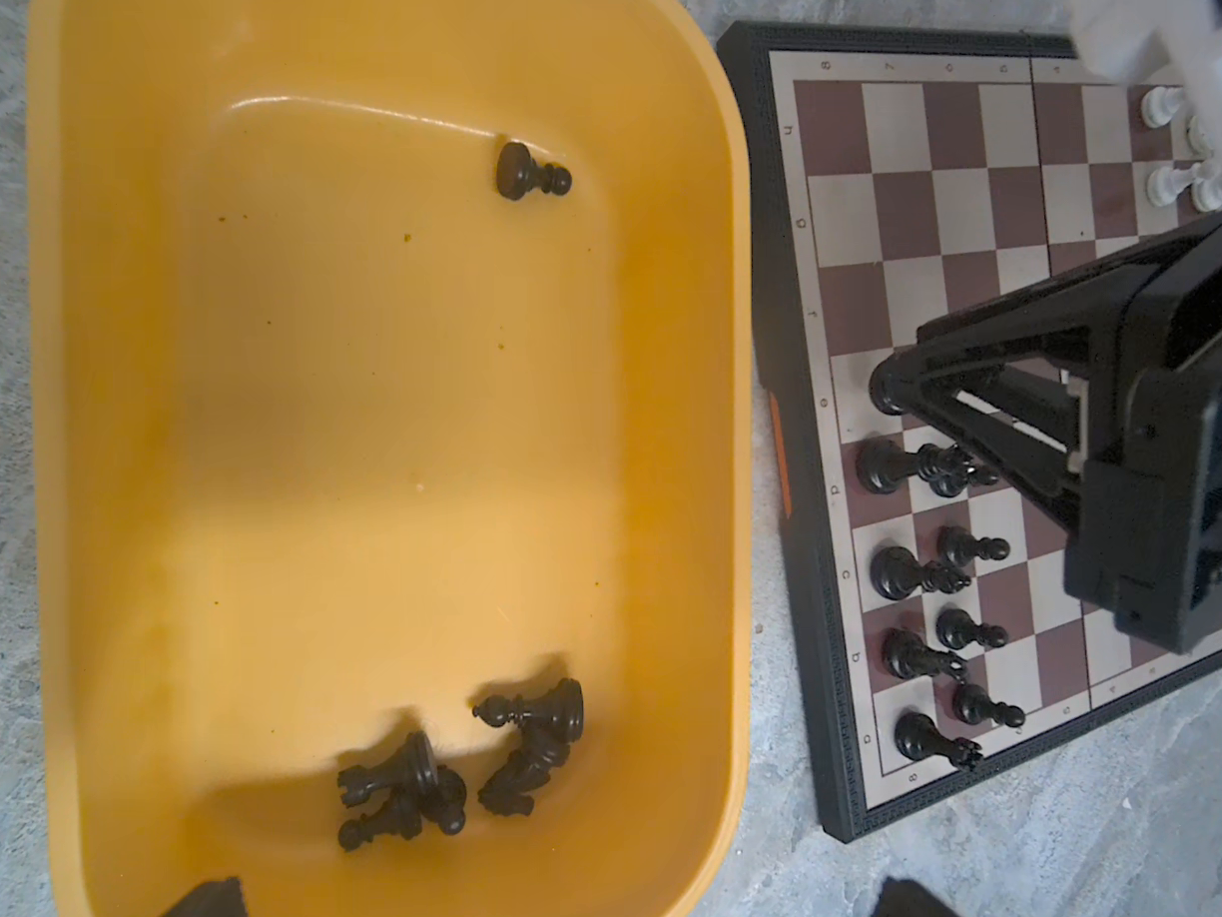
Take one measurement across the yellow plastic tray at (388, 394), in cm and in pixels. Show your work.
True size ≈ 16.3 cm
Edge pixels: (37, 476), (748, 465)
Apparent size = √((748 − 37)² + (476 − 465)²) = 711 px
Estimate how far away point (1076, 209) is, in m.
0.297
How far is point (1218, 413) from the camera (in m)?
0.124
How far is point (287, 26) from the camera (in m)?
0.181
